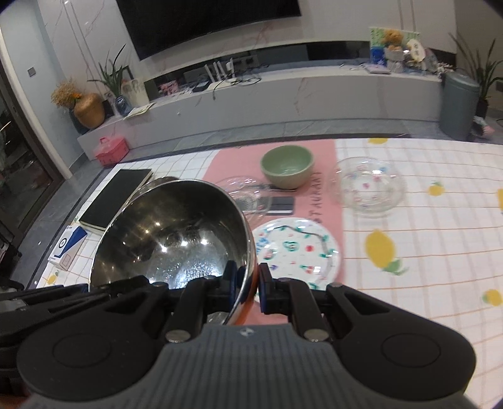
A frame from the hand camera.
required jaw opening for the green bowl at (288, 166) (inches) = 3.8
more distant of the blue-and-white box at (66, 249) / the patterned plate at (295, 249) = blue-and-white box
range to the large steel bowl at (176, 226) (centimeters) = 17.3
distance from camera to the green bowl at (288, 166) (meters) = 0.453
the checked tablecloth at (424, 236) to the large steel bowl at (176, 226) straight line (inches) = 13.9
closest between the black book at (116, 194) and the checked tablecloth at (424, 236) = checked tablecloth
